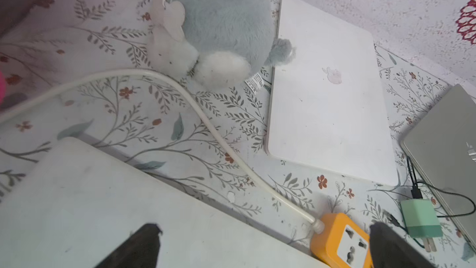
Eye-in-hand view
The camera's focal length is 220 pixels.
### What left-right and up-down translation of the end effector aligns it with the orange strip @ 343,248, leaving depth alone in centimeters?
7.6 right, 14.0 down

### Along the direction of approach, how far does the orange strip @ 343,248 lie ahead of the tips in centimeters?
8.3

